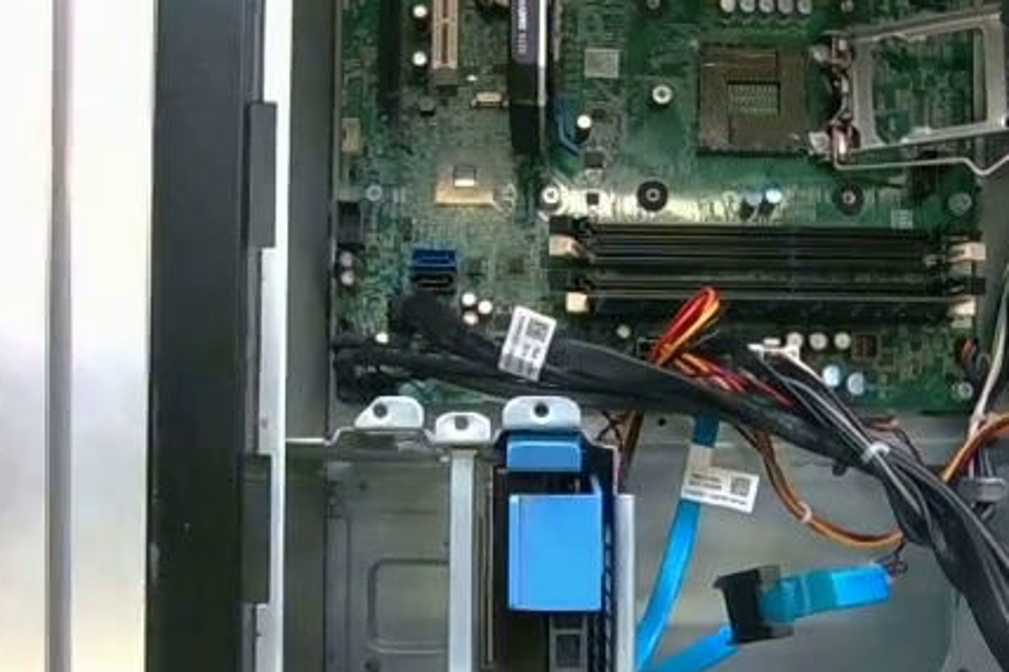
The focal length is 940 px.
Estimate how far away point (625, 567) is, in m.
0.221
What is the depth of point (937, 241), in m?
0.344
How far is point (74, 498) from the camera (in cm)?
36.7
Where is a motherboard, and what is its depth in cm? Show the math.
Location: (592, 88)
Endpoints: (338, 138), (962, 146)
Size in pixels = sqrt((962 - 338)**2 + (146 - 138)**2) = 624 px
Real size ~ 23.3 cm
Depth = focal length * real size / size in pixels = 940 * 23.3 / 624 = 35.1 cm
